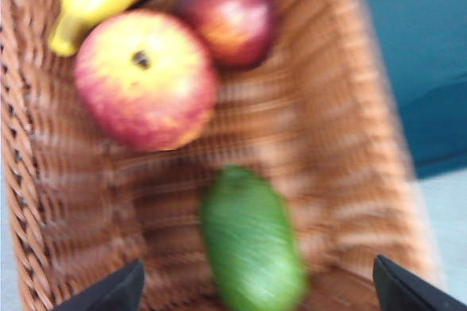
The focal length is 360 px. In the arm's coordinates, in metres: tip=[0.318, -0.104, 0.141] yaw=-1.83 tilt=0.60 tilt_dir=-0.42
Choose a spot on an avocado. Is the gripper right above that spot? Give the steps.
Avocado: at (252, 243)
Where the gripper would land: (249, 267)
Error right in the picture ≈ 0.001 m
Error up in the picture ≈ 0.012 m
Picture right, in the arm's axes = (cos(yaw), sin(yaw)) = (cos(-1.83), sin(-1.83)) = (-0.256, -0.967)
Picture up, in the arm's axes = (-sin(yaw), cos(yaw)) = (0.967, -0.256)
Move = error right * picture right + error up * picture up = 0.001 * (-0.256, -0.967) + 0.012 * (0.967, -0.256) = (0.011, -0.004) m
Goal = tip + move = (0.318, -0.104) + (0.011, -0.004) = (0.329, -0.108) m
Length of the move = sqrt(0.011^2 + (-0.004)^2) = 0.012 m
Lined up (within 0.02 m)? 0.012 < 0.02, so yes
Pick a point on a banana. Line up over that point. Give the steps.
Banana: at (82, 14)
Where the gripper would land: (249, 267)
Error right in the picture ≈ -0.092 m
Error up in the picture ≈ 0.138 m
Picture right, in the arm's axes = (cos(yaw), sin(yaw)) = (cos(-1.83), sin(-1.83)) = (-0.256, -0.967)
Picture up, in the arm's axes = (-sin(yaw), cos(yaw)) = (0.967, -0.256)
Move = error right * picture right + error up * picture up = -0.092 * (-0.256, -0.967) + 0.138 * (0.967, -0.256) = (0.157, 0.054) m
Goal = tip + move = (0.318, -0.104) + (0.157, 0.054) = (0.475, -0.050) m
Length of the move = sqrt(0.157^2 + 0.054^2) = 0.166 m
Lined up already (within 0.02 m)? 0.166 >= 0.02, so no
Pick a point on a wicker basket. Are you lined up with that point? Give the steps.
Wicker basket: at (334, 148)
Where the gripper would land: (249, 267)
Error right in the picture ≈ 0.056 m
Error up in the picture ≈ 0.073 m
Picture right, in the arm's axes = (cos(yaw), sin(yaw)) = (cos(-1.83), sin(-1.83)) = (-0.256, -0.967)
Picture up, in the arm's axes = (-sin(yaw), cos(yaw)) = (0.967, -0.256)
Move = error right * picture right + error up * picture up = 0.056 * (-0.256, -0.967) + 0.073 * (0.967, -0.256) = (0.056, -0.073) m
Goal = tip + move = (0.318, -0.104) + (0.056, -0.073) = (0.374, -0.177) m
Length of the move = sqrt(0.056^2 + (-0.073)^2) = 0.092 m
Lined up (within 0.02 m)? 0.092 >= 0.02, so no
